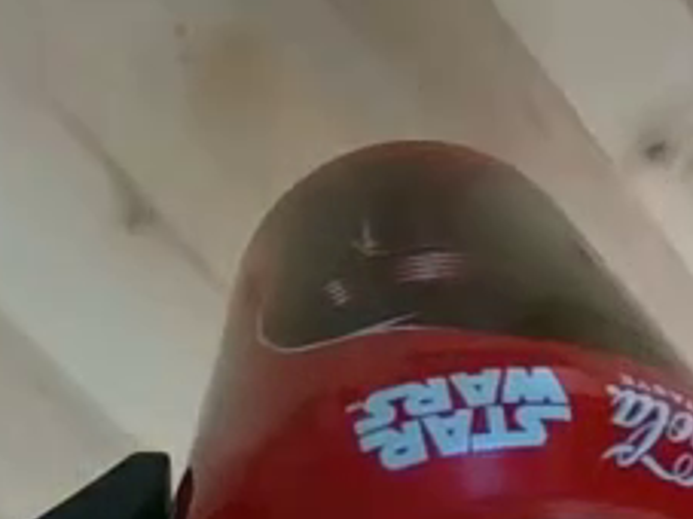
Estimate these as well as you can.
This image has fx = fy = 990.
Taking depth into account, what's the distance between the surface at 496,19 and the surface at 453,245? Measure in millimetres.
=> 114 mm
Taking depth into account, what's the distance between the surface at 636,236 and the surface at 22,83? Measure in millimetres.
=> 141 mm
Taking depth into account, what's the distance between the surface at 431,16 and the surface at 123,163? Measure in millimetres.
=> 76 mm
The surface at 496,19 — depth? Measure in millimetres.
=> 214 mm
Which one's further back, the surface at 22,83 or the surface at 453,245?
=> The surface at 22,83
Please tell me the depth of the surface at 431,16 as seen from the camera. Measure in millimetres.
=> 215 mm
